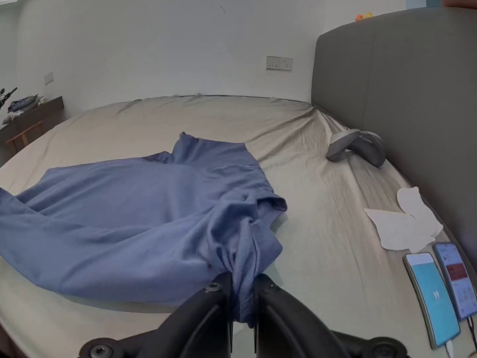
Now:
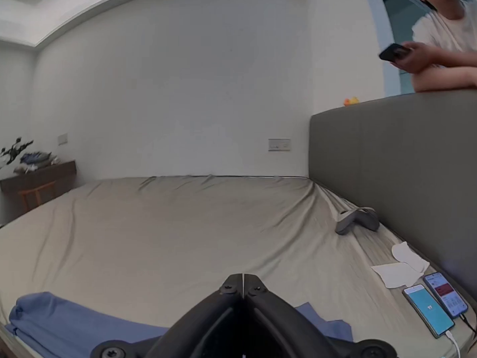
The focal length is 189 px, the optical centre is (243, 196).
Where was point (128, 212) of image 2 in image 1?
[97, 134]
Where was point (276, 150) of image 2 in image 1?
[274, 69]
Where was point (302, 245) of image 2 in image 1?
[274, 165]
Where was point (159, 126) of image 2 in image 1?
[144, 46]
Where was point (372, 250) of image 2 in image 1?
[370, 188]
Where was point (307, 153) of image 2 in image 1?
[311, 76]
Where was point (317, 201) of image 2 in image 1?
[312, 123]
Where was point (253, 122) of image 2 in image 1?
[249, 37]
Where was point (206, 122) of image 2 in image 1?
[195, 38]
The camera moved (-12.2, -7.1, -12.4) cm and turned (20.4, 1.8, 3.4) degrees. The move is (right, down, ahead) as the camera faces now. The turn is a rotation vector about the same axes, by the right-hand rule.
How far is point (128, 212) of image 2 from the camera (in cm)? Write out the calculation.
Match in image 1: (97, 134)
Lens distortion: too large to triangulate
Depth by eye ≈ 78.8 cm
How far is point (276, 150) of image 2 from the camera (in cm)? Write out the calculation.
Match in image 1: (274, 69)
Lens distortion: too large to triangulate
Depth by eye ≈ 146.0 cm
